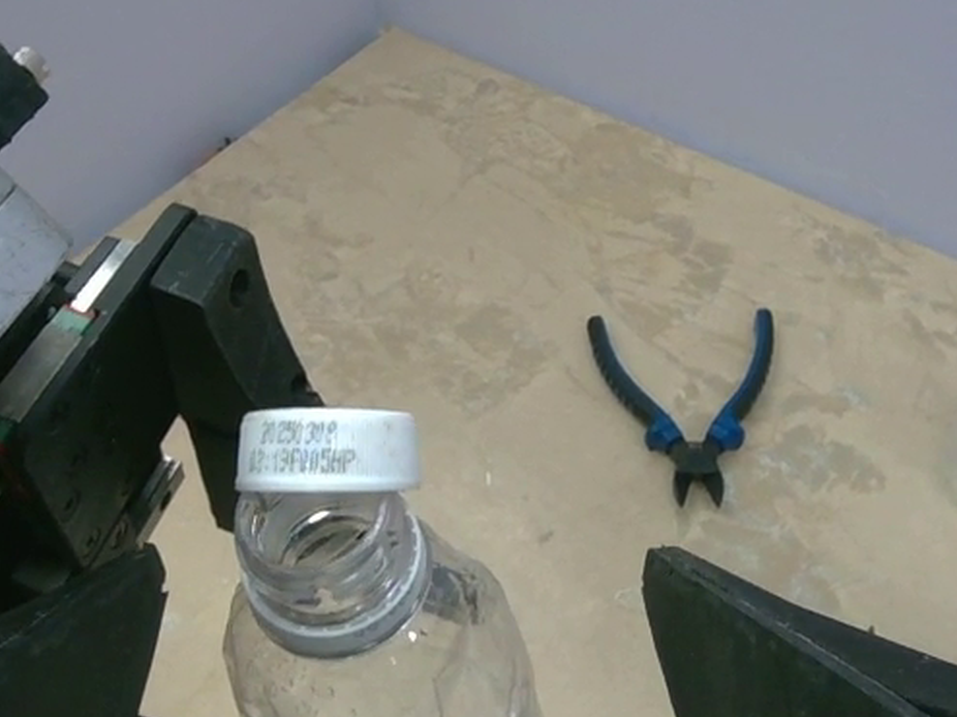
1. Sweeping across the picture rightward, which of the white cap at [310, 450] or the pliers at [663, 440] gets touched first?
the white cap
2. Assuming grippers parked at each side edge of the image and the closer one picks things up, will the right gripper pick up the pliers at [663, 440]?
yes
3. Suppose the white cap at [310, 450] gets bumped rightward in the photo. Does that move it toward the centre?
yes
